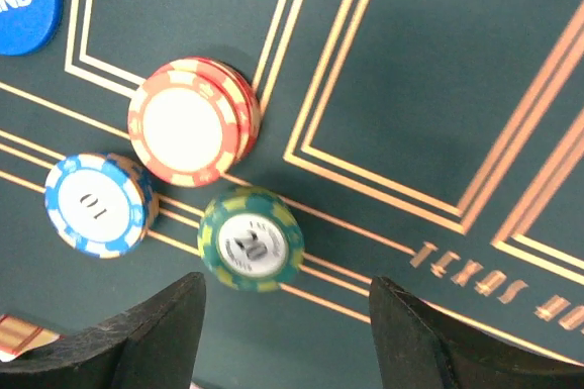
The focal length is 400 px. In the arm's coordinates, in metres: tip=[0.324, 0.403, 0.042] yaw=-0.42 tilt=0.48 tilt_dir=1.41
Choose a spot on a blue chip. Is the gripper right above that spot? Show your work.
Blue chip: at (15, 21)
Where the gripper would land: (289, 272)
Offset right in the picture ≈ -0.104 m
Offset up in the picture ≈ 0.090 m
Picture right, in the arm's axes = (cos(yaw), sin(yaw)) = (cos(-0.42), sin(-0.42)) = (0.913, -0.408)
Picture up, in the arm's axes = (-sin(yaw), cos(yaw)) = (0.408, 0.913)
Move = offset right * picture right + offset up * picture up = -0.104 * (0.913, -0.408) + 0.090 * (0.408, 0.913) = (-0.058, 0.125) m
Goal = tip + move = (0.324, 0.403) + (-0.058, 0.125) = (0.266, 0.528) m
Length of the move = sqrt((-0.058)^2 + 0.125^2) = 0.138 m
Lined up (within 0.02 m)? 0.138 >= 0.02, so no
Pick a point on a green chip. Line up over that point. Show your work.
Green chip: at (251, 238)
Where the gripper would land: (289, 272)
Offset right in the picture ≈ -0.014 m
Offset up in the picture ≈ 0.014 m
Picture right, in the arm's axes = (cos(yaw), sin(yaw)) = (cos(-0.42), sin(-0.42)) = (0.913, -0.408)
Picture up, in the arm's axes = (-sin(yaw), cos(yaw)) = (0.408, 0.913)
Move = offset right * picture right + offset up * picture up = -0.014 * (0.913, -0.408) + 0.014 * (0.408, 0.913) = (-0.007, 0.018) m
Goal = tip + move = (0.324, 0.403) + (-0.007, 0.018) = (0.317, 0.421) m
Length of the move = sqrt((-0.007)^2 + 0.018^2) = 0.019 m
Lined up to begin with (within 0.02 m)? 0.019 < 0.02, so yes
